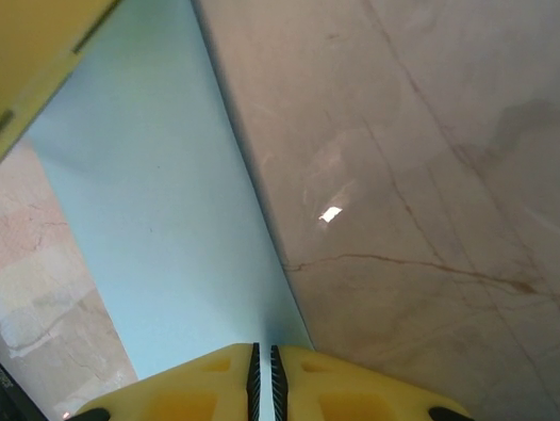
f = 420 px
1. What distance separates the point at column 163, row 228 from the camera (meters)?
It's roughly 0.102 meters from the lens.
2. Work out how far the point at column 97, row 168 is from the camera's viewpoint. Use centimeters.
It's roughly 11.2 centimeters from the lens.
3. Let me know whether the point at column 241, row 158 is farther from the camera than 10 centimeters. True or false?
false
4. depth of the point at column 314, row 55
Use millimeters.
Close to 59 millimeters.
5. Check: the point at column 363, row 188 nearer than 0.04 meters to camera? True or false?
false
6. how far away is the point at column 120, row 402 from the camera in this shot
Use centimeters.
Depth: 6.4 centimeters.
